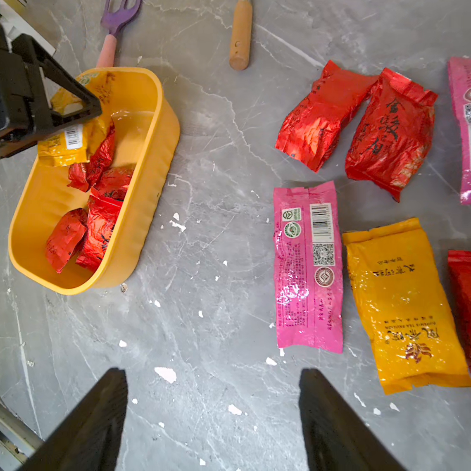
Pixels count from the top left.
(1) Which is closer to the manipulator's fingertips, the pink tea bag at (308, 265) or the red bag at (391, 146)?
Solution: The pink tea bag
(2) How far does the TCP still need to travel forward to reach the level of the yellow sachet at (399, 292)? Round it. Write numbers in words.
Solution: Ten centimetres
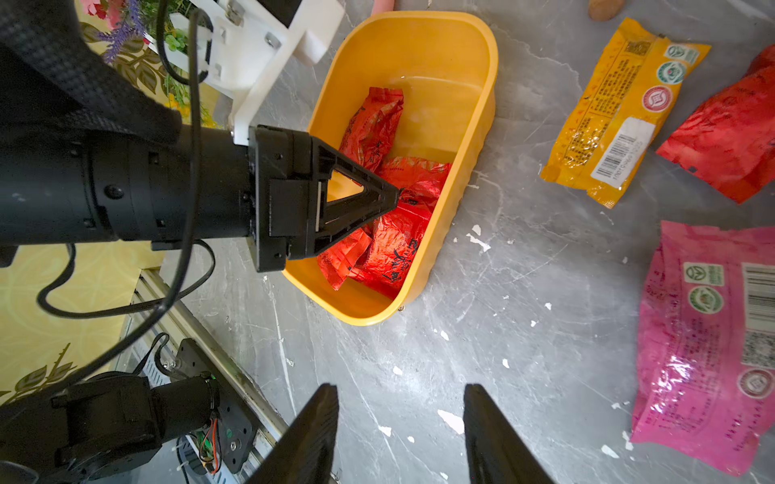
(3) How far does the TCP still need to travel forward to reach the level of the red bag at (369, 135)? Round it. Write numbers in words.
Solution: Twenty-two centimetres
